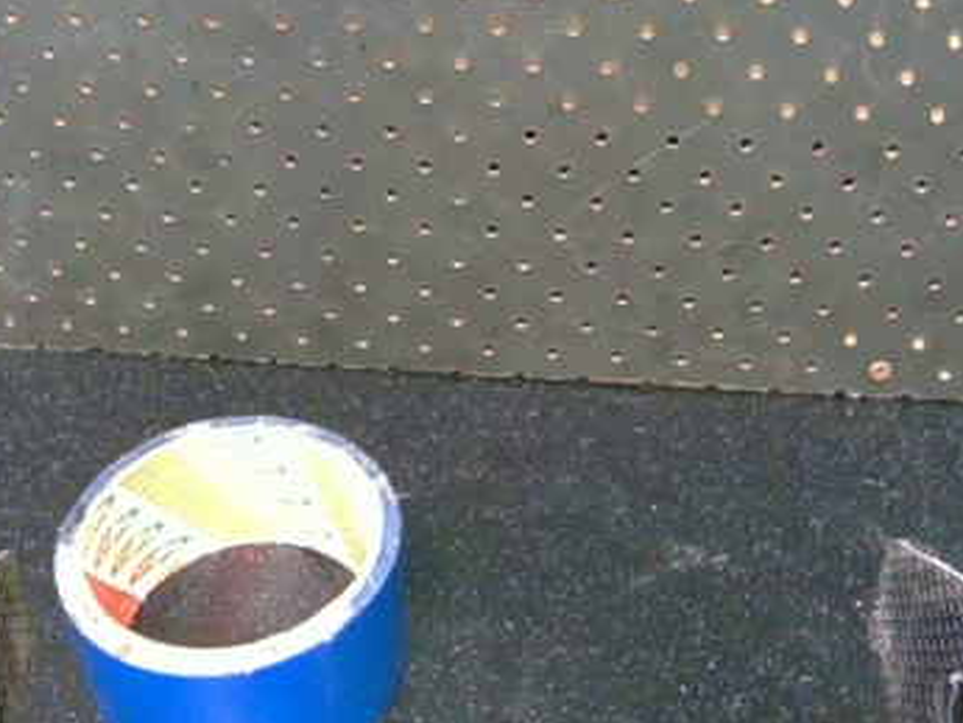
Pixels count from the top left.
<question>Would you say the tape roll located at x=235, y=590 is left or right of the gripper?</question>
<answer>Left</answer>
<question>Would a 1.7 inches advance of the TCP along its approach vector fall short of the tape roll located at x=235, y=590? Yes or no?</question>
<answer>Yes</answer>
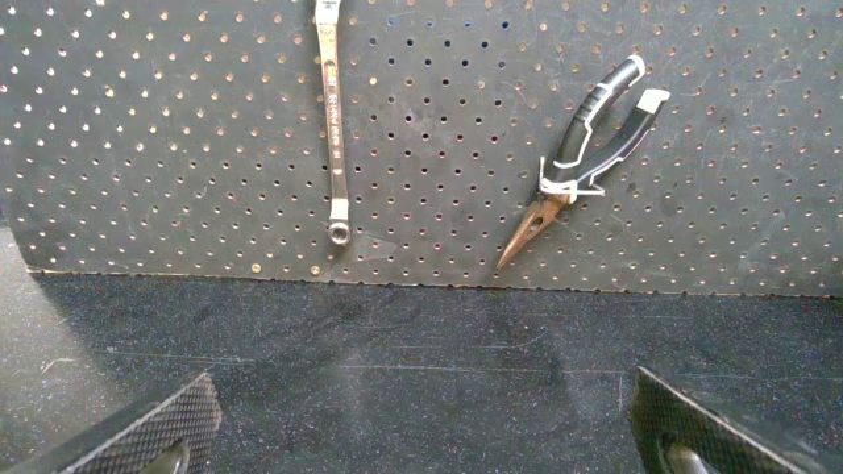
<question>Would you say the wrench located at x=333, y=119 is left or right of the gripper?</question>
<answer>Left</answer>
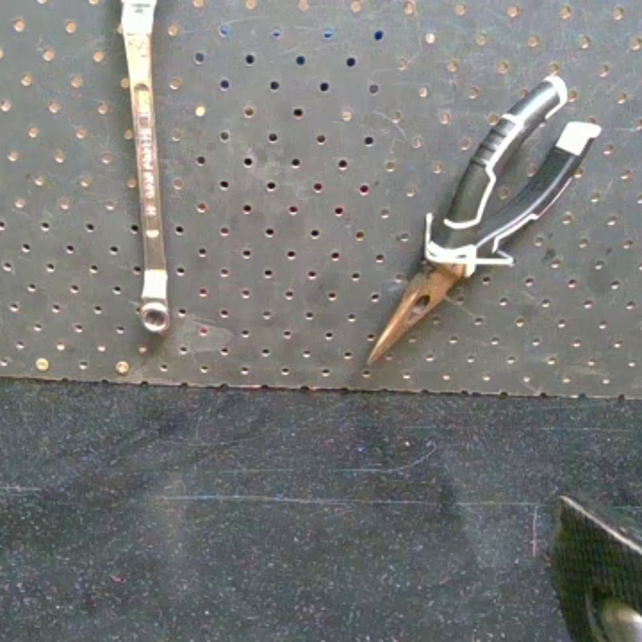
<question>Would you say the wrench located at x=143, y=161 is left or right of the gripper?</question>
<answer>Left</answer>
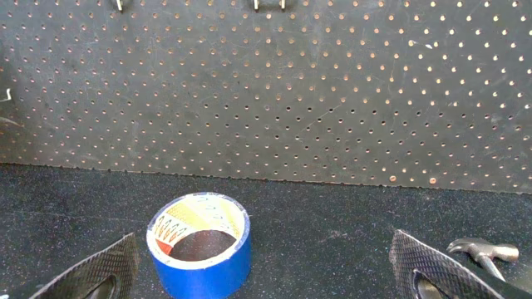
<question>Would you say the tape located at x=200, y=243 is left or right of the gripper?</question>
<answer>Left</answer>
